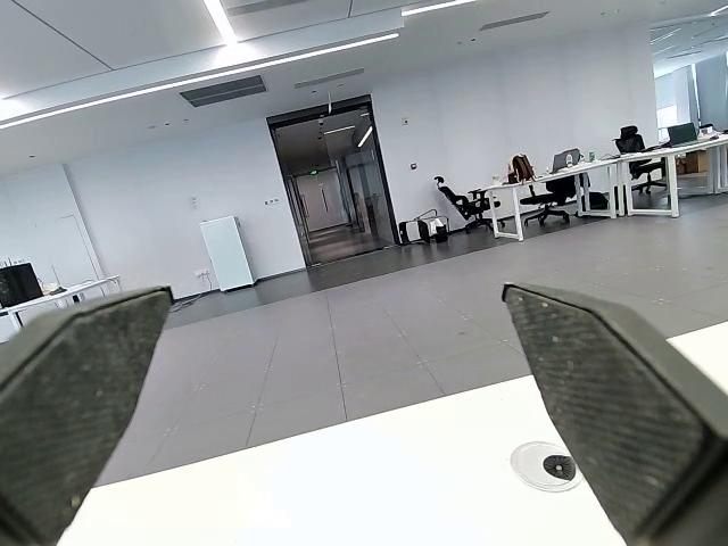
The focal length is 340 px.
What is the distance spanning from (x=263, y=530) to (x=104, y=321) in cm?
33.9

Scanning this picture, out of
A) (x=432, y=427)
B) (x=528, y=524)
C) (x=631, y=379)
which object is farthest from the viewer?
(x=432, y=427)

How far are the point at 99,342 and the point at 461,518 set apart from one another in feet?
1.056

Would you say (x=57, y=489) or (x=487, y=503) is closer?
(x=57, y=489)

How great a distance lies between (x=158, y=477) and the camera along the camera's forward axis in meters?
0.433

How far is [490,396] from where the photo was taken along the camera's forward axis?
450 millimetres

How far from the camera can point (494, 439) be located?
373 millimetres

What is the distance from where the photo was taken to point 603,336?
0.061m

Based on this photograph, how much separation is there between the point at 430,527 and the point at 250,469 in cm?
22.8

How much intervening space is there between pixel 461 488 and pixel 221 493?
0.261 metres

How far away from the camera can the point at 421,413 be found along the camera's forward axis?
44.5cm

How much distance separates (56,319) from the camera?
0.063 m

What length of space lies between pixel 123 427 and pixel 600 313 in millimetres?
101

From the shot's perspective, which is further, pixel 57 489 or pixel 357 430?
pixel 357 430

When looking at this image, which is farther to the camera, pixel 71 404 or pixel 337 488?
pixel 337 488

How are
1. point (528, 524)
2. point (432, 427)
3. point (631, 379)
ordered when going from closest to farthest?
point (631, 379) < point (528, 524) < point (432, 427)

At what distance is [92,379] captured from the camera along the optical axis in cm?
6.8

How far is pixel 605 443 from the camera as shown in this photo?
0.203 feet

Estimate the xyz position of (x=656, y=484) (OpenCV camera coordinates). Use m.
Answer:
(0.044, 0.030, 0.051)

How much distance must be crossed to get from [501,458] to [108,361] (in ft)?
1.219

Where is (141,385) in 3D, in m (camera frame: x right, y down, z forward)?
(-0.052, 0.024, 0.083)

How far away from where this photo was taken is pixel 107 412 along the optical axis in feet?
0.236

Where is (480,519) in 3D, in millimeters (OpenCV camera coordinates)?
(101, 195, 288)
